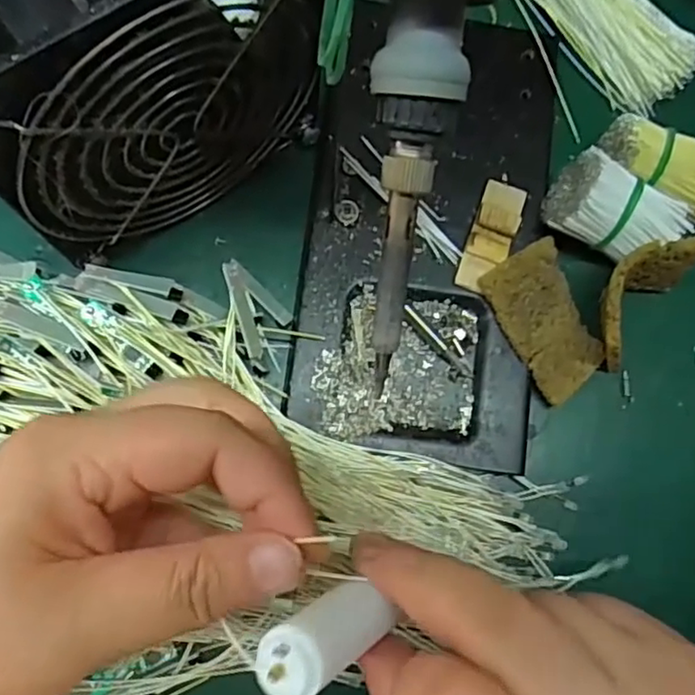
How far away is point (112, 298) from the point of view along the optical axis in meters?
0.252

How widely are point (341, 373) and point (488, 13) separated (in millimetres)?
192

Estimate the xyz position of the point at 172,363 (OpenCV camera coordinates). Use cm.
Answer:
(-6.6, 0.6, 24.5)

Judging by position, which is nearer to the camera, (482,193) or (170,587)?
(170,587)

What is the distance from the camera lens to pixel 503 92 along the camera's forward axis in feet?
0.960

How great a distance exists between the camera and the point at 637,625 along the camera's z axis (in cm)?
16.3

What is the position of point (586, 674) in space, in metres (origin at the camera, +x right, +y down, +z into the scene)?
(0.055, 0.075, 0.145)

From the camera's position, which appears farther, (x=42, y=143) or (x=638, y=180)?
(x=638, y=180)

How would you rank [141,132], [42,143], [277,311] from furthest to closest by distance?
1. [277,311]
2. [141,132]
3. [42,143]

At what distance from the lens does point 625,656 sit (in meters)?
0.151

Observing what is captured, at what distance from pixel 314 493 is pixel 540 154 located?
18.0 centimetres

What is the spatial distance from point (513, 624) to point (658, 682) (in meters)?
0.035

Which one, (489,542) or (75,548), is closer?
(75,548)

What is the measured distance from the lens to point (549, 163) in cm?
29.0

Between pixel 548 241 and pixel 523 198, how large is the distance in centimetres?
2.2

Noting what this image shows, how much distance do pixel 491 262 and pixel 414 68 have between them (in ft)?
0.445

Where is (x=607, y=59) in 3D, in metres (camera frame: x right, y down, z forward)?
(0.122, -0.135, 0.301)

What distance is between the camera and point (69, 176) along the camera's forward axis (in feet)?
0.674

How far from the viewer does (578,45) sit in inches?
11.92

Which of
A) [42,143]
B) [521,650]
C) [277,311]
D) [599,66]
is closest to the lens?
[521,650]

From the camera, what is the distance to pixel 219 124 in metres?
0.233

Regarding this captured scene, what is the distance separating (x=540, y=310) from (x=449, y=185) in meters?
0.067

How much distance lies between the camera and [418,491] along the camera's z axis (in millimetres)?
254
